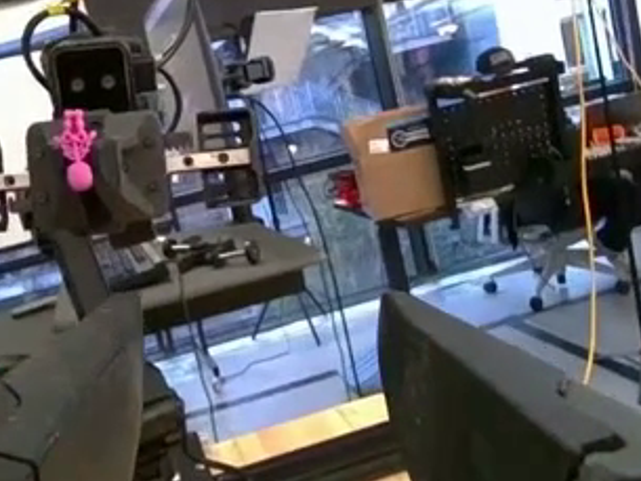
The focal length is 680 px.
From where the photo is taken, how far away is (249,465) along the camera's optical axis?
759mm

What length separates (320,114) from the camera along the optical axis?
3.703 metres

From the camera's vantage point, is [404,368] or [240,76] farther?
[240,76]

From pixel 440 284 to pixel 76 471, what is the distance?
3.820 m

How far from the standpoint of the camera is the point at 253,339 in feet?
12.171

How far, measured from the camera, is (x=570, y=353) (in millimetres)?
2927

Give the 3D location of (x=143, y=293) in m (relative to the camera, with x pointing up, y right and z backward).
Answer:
(-0.088, -0.298, -1.115)

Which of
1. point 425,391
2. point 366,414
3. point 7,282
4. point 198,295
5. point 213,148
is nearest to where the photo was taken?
point 425,391

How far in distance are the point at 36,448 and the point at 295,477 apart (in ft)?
2.349

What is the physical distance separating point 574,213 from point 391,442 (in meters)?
2.226

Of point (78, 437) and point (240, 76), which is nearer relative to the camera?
point (78, 437)

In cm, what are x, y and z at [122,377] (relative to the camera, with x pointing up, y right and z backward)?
(-1.7, -2.4, -8.2)

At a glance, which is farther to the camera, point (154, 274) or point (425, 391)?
point (154, 274)

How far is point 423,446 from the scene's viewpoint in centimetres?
9.2

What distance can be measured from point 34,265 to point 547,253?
2490mm

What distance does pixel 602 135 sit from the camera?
2.736 meters

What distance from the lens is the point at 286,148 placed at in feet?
11.944

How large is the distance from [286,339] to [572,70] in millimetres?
1898

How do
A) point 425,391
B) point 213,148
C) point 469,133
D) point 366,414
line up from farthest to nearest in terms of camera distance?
point 469,133, point 366,414, point 213,148, point 425,391

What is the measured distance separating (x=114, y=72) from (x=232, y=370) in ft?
10.039

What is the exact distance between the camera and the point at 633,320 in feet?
10.264

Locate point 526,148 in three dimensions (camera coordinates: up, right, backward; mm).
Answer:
(321, 688, -2449)

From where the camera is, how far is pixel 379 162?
2.436m
